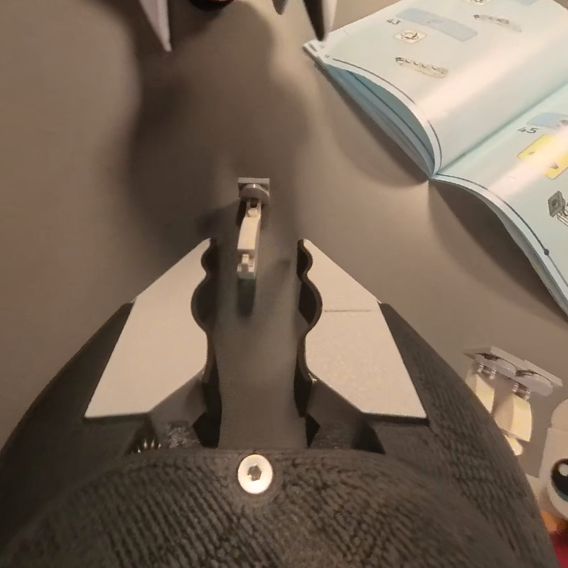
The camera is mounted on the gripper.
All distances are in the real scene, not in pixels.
As the crow flies, point (490, 386) to point (427, 369) is 3 inches.
As the crow flies, point (291, 327) to point (321, 39) is 5 inches.
As the crow flies, point (416, 340) to point (420, 38) is 9 inches.
The distance from the camera to point (416, 340) is 3 inches.
Measured from the camera, point (427, 369) is 3 inches away.
The distance from the camera to point (291, 327) is 6 inches.
